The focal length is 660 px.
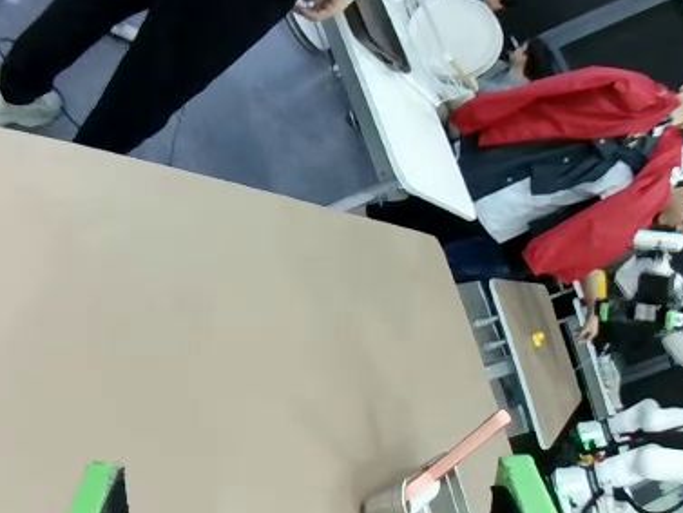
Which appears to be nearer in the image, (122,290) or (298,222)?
(122,290)

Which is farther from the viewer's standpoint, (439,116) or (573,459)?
(573,459)

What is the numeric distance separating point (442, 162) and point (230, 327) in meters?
1.16

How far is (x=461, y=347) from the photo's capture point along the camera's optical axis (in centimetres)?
115.1

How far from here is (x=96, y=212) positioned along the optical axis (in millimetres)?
483

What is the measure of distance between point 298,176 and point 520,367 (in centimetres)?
131.9

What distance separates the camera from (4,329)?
36.9cm

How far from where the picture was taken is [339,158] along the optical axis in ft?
10.84

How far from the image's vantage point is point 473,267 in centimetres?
221.3

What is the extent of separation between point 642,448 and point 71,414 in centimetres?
200.7

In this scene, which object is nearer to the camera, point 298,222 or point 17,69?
point 298,222

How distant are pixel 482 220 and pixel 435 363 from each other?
1.17m

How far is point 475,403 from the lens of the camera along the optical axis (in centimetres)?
110.8

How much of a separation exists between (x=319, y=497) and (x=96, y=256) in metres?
0.31

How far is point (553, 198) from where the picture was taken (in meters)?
1.98

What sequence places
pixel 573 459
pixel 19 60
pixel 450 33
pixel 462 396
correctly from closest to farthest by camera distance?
pixel 462 396, pixel 19 60, pixel 450 33, pixel 573 459

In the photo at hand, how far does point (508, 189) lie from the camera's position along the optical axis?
6.629ft

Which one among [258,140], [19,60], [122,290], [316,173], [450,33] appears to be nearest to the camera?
[122,290]

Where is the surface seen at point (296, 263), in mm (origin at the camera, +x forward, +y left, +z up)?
(734, 50, -8)

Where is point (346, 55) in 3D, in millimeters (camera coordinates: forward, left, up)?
(1365, -15, 430)

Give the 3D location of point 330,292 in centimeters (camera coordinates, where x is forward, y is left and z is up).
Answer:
(78.8, 1.3, -4.3)

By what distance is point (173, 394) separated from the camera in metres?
0.48

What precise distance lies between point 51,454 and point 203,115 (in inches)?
82.52
